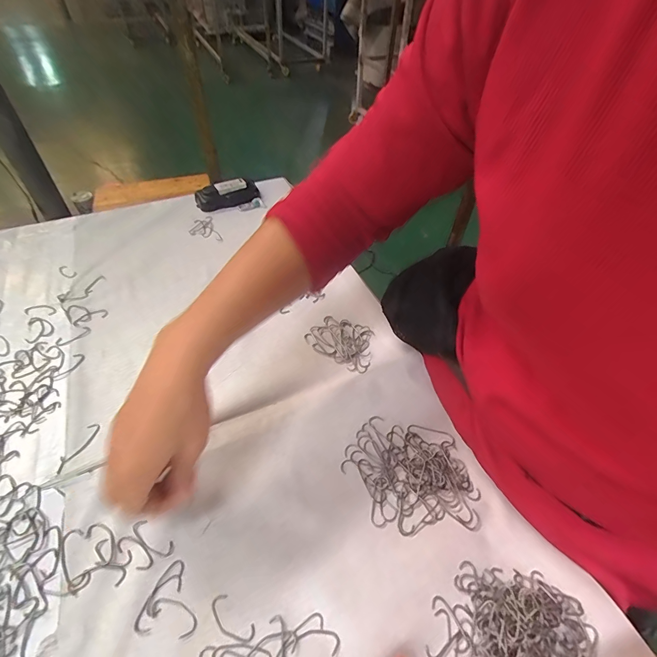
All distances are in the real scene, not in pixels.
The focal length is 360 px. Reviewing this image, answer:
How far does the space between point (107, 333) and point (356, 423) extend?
31.9 cm

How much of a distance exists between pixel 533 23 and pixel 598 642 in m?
0.38

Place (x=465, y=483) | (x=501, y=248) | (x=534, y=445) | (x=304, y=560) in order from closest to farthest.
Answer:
(x=501, y=248)
(x=534, y=445)
(x=304, y=560)
(x=465, y=483)

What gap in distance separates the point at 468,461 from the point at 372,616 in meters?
0.15

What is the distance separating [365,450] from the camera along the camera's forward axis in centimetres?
35.1

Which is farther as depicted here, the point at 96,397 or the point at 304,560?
the point at 96,397

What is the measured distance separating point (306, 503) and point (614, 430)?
234mm

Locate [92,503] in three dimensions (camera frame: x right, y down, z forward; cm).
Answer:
(-20.2, 15.0, 31.0)

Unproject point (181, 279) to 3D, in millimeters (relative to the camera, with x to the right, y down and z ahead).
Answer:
(-212, -70, 521)

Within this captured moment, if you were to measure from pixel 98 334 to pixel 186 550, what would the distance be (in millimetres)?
279

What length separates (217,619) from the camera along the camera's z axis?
265 millimetres

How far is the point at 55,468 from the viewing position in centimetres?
33.0

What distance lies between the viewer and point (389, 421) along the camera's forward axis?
37.2 centimetres

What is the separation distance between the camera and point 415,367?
1.339ft

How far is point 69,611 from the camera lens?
26.5 cm

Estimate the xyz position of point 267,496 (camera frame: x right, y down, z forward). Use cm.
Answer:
(-5.4, 14.8, 31.9)

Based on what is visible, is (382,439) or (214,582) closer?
(214,582)

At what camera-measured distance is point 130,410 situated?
0.25 m

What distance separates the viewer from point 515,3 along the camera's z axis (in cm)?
16.1

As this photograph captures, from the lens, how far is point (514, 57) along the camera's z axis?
0.17 metres

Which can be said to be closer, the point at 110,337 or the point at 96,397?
the point at 96,397

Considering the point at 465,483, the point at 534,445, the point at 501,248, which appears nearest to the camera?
the point at 501,248
